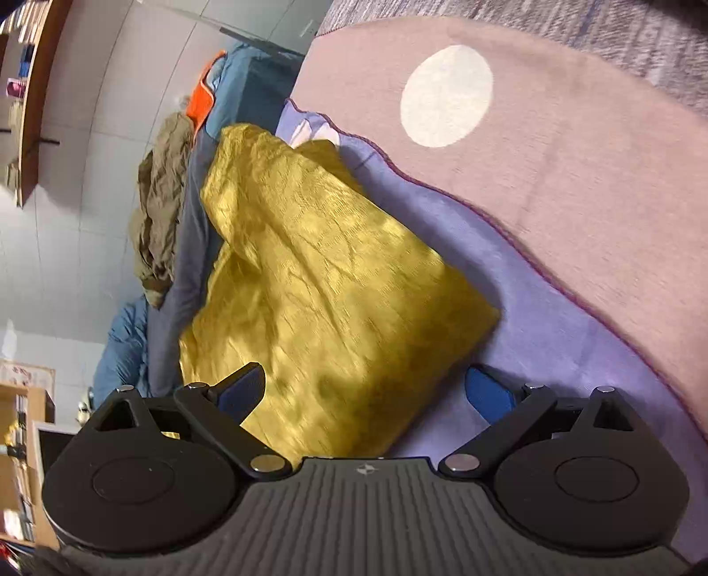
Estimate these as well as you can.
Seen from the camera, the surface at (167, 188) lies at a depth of 27 in.
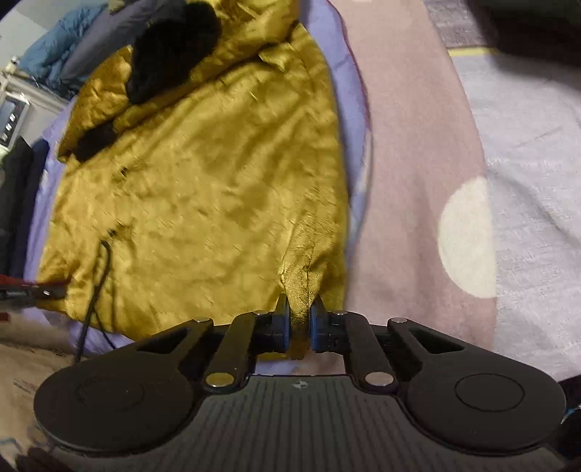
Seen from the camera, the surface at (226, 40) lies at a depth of 9 in.
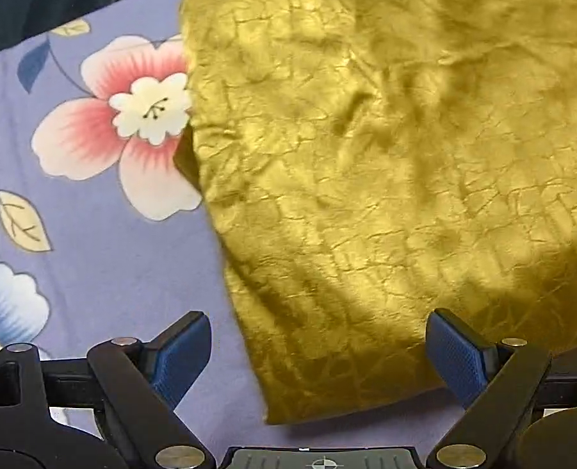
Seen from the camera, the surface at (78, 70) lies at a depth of 12 in.
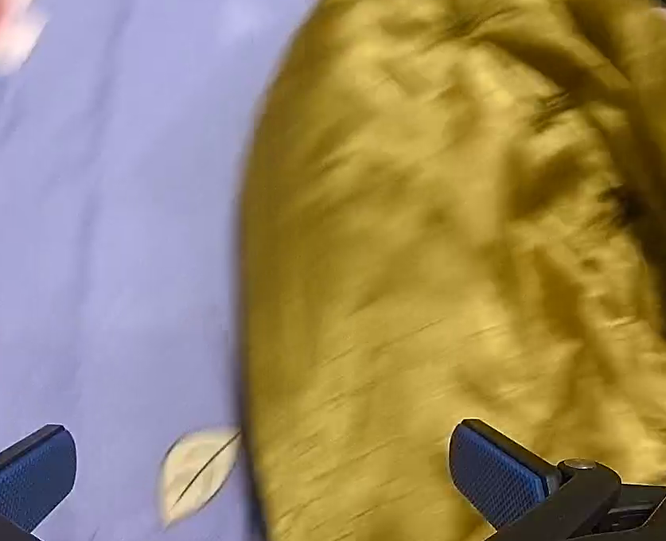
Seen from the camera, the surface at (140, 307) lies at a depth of 10 in.
